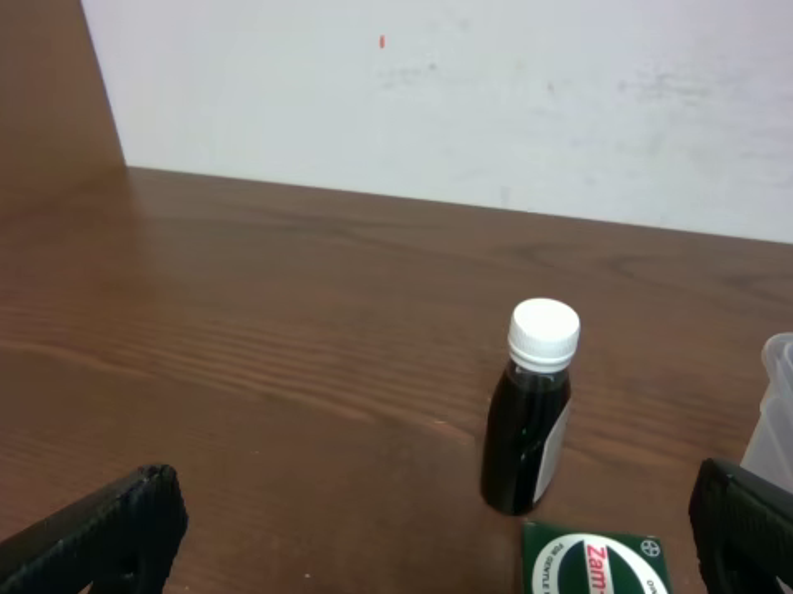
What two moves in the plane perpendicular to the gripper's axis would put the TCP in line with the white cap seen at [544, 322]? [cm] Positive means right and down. (+5.1, +3.7)
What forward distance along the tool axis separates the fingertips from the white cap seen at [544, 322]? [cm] 13.1
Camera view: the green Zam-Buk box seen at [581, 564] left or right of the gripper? right
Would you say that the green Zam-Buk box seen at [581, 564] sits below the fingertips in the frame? yes
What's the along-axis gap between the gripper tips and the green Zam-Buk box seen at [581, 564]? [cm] 8.3
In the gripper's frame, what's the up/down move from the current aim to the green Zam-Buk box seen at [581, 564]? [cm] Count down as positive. +12.8
